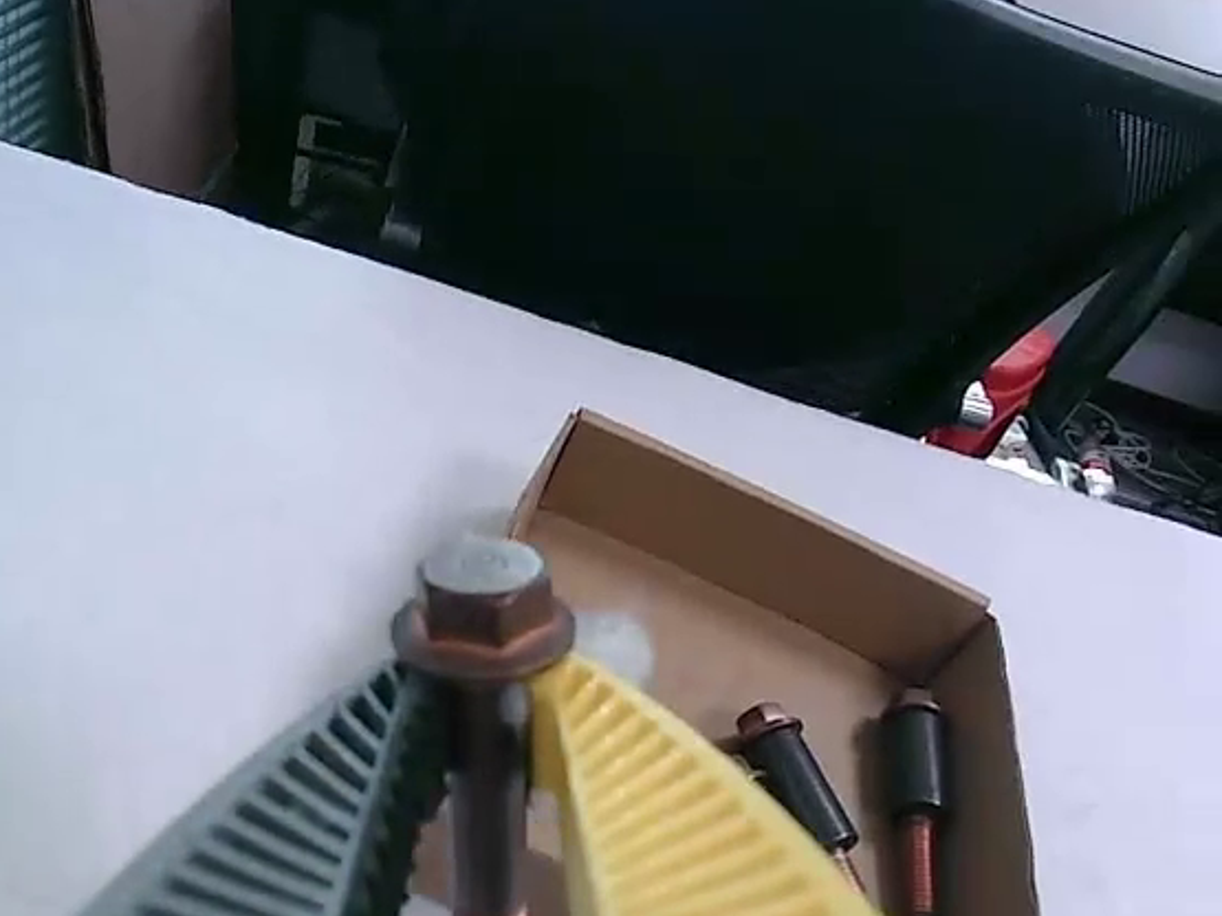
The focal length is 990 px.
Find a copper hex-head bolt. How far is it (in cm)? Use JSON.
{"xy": [910, 725], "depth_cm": 31.7}
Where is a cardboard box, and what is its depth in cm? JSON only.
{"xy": [765, 602], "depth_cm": 35.7}
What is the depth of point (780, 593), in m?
0.353
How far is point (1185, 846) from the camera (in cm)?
33.7
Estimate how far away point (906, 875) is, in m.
0.288
